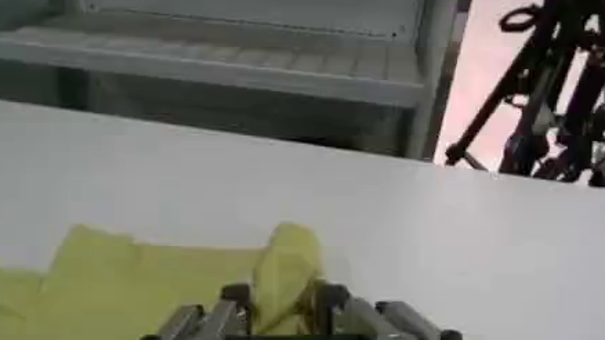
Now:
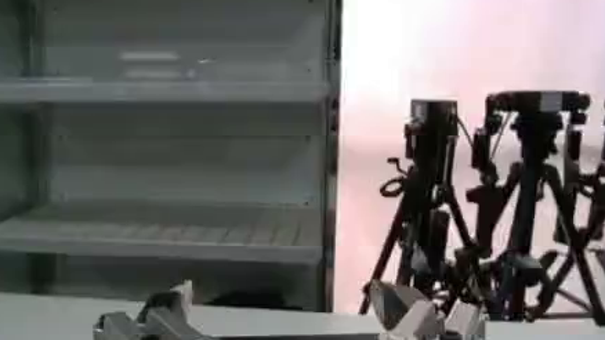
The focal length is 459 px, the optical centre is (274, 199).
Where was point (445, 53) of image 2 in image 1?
out of view
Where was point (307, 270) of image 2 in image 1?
[383, 120]
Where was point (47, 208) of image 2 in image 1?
[74, 17]
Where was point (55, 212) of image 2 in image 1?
[83, 22]
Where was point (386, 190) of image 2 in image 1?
[508, 22]
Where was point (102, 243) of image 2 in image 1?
[138, 61]
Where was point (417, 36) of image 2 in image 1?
out of view
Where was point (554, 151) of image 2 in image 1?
out of view
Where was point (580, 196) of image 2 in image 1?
out of view
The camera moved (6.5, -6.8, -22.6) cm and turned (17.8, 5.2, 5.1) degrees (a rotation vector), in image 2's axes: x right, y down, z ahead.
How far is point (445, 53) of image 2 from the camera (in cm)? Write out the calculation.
In image 1: out of view, so can't triangulate
Estimated depth ≈ 143.5 cm
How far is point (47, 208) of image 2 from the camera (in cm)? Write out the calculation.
In image 1: (74, 17)
Lens distortion: small
With the camera's turn undone = (74, 17) rotated by (-17.8, -5.2, -5.1) degrees = (28, 183)
Shift in y = 183 − 208 = -25 px
Pixels from centre = 183 − 199 = -16 px
Depth = (focal length × move down − pixels from centre × move ahead) ÷ shift = (459 × (-6.8) − (-16) × (-22.6)) ÷ (-25) = (-3121.2 − 361.6) ÷ (-25) = -3482.8 ÷ (-25) = 139.3 cm
